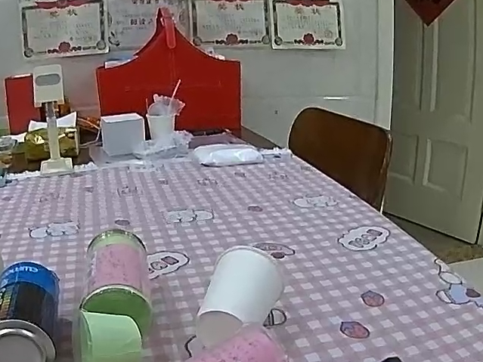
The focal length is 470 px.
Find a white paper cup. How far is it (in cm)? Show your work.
Position in the image: (248, 283)
Opposite edges: (207, 289), (269, 312)
Size in the image = sqrt((269 - 207)^2 + (312 - 289)^2) = 66 px
Physical size: about 5.9 cm
Depth = focal length * physical size / size in the image = 470 * 5.9 / 66 = 42.0 cm
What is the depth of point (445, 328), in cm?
41.5
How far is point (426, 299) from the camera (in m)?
0.465
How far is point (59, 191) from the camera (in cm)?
86.2
